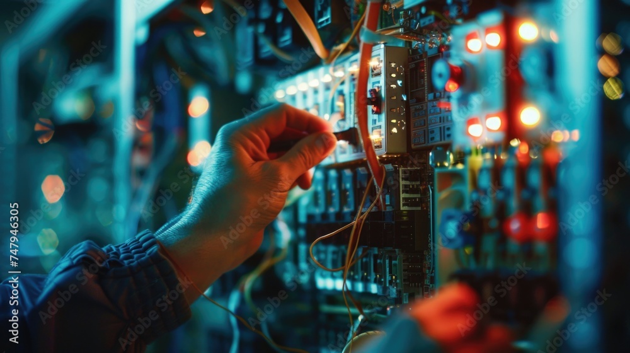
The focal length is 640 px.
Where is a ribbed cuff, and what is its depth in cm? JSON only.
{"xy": [146, 286], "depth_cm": 55.3}
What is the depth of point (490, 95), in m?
0.534
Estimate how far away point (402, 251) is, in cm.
57.1
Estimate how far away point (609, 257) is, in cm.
54.5
